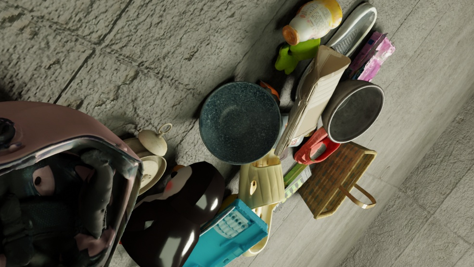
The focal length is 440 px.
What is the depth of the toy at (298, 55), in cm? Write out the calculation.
Endpoints: (275, 69), (319, 38)
Actual span ≈ 9.7 cm
Apparent span = √((319 - 275)² + (69 - 38)²) = 54 px
Distance from the camera = focal length × actual span / apparent span = 440 × 9.7 / 54 = 79.0 cm
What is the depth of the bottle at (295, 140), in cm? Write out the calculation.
Endpoints: (288, 114), (288, 147)
Actual span ≈ 7.1 cm
Apparent span = 147 - 114 = 33 px
Distance from the camera = focal length × actual span / apparent span = 440 × 7.1 / 33 = 94.7 cm
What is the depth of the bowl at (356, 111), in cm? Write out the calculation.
Endpoints: (367, 81), (334, 142)
Actual span ≈ 14.2 cm
Apparent span = √((367 - 334)² + (142 - 81)²) = 69 px
Distance from the camera = focal length × actual span / apparent span = 440 × 14.2 / 69 = 90.6 cm
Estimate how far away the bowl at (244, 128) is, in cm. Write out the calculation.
Endpoints: (239, 81), (239, 165)
Actual span ≈ 14.1 cm
Apparent span = 165 - 81 = 84 px
Distance from the camera = focal length × actual span / apparent span = 440 × 14.1 / 84 = 73.9 cm
